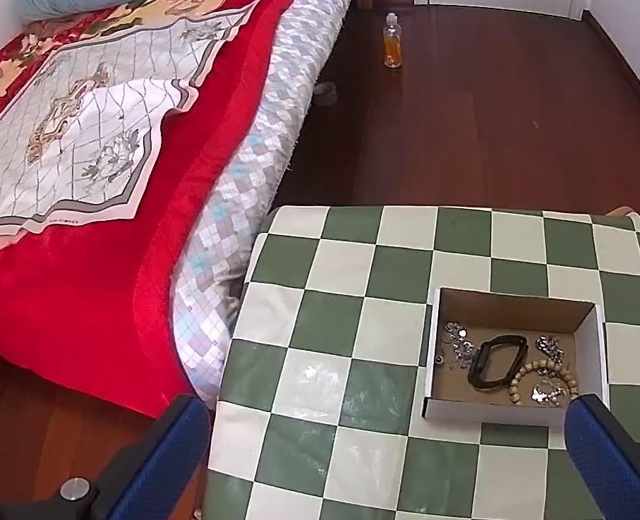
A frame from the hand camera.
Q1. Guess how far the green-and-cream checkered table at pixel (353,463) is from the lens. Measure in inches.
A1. around 15.5 in

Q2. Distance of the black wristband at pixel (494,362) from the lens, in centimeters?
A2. around 42.5 cm

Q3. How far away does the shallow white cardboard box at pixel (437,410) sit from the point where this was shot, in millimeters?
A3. around 378 mm

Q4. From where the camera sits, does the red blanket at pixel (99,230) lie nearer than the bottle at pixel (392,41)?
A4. yes

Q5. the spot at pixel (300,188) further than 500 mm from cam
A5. yes

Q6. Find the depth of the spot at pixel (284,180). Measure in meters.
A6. around 1.251 m

